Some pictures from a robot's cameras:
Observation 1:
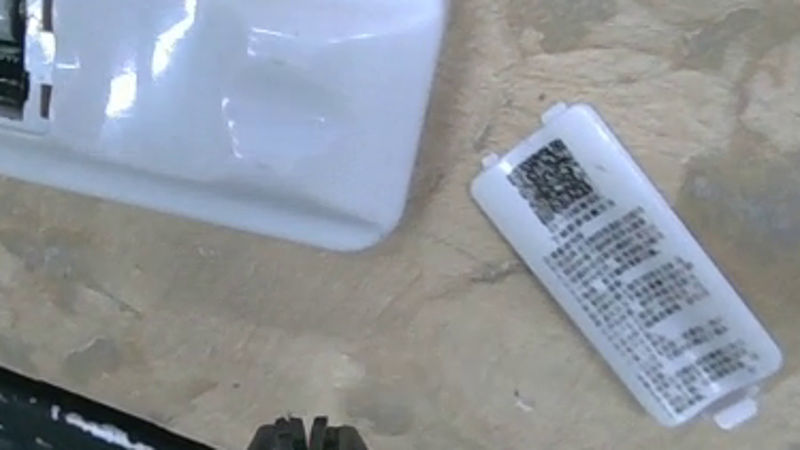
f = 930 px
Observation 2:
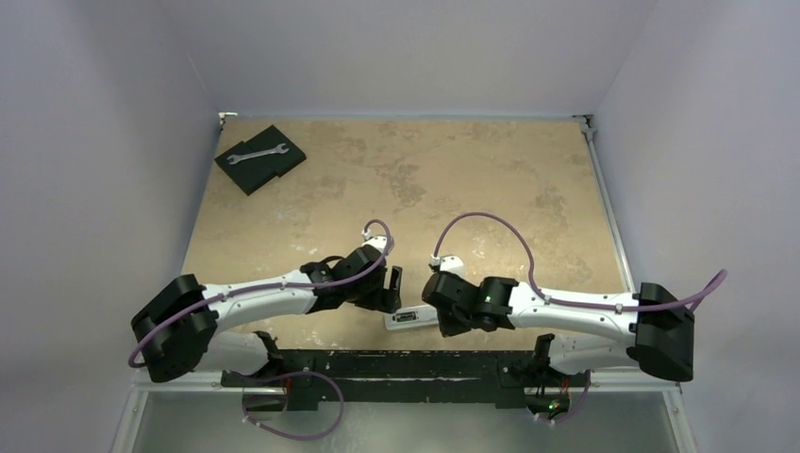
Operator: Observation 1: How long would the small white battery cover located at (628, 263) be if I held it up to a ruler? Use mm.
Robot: 60mm
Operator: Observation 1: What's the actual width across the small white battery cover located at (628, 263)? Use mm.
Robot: 23mm
